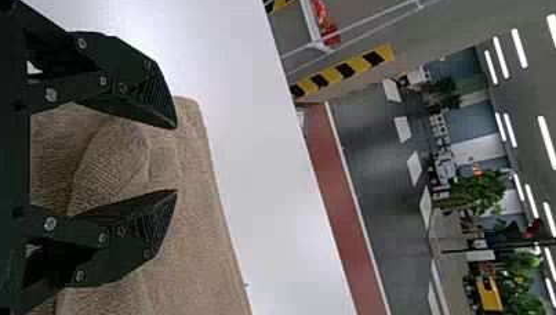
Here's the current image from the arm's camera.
Prompt: How far into the scene is the towel at [186, 228], counting from the camera (cm)? Just the number.
Response: 23.9

Prompt: Let me know the depth of the surface at [272, 24]. Use cm. Just the number.
Response: 216.0

Prompt: For this image, determine the depth of the surface at [244, 293]. Use cm. Just the number.
Response: 27.0

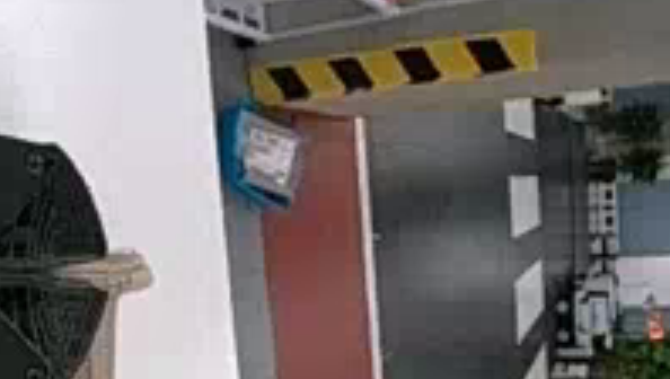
Prompt: How far into the scene is the surface at [604, 72], counting from the camera (cm)? Just the number.
Response: 211.2

Prompt: Let me know the depth of the surface at [164, 184]. Use cm. Just the number.
Response: 36.7

Prompt: For this image, determine the depth of the surface at [431, 184]. Use cm. Just the number.
Response: 404.1

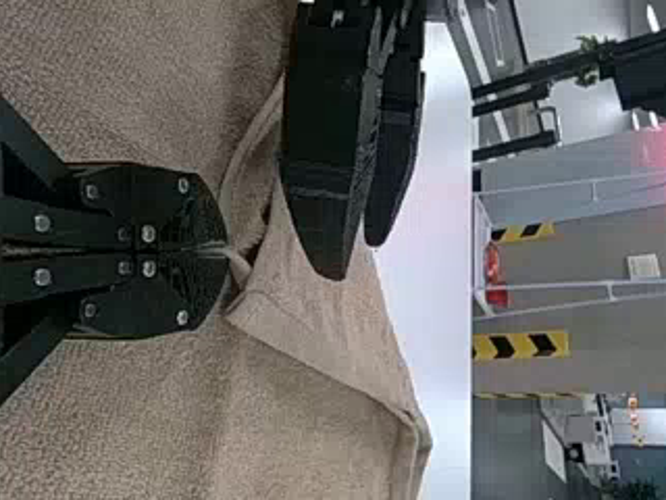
Prompt: How far into the scene is the towel at [317, 344], counting from the camera (cm)? Just the number.
Response: 25.9

Prompt: Let me know the depth of the surface at [152, 109]. Use cm. Just the number.
Response: 20.4

Prompt: For this image, determine the depth of the surface at [639, 84]. Use cm. Just the number.
Response: 169.6

